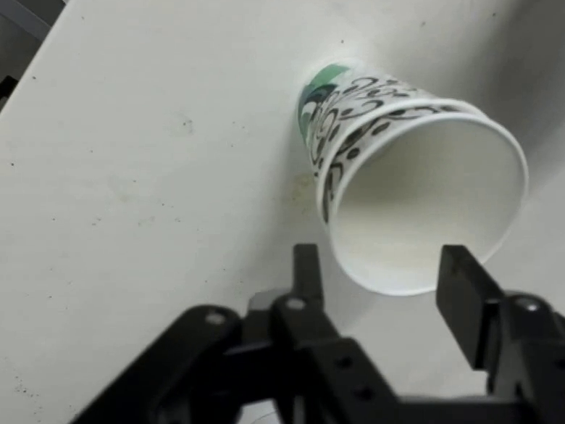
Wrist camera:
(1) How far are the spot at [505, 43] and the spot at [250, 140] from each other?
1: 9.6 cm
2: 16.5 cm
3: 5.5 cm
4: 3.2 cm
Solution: 2
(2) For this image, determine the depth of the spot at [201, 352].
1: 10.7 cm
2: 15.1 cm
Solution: 1
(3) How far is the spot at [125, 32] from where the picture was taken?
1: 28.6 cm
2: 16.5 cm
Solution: 1
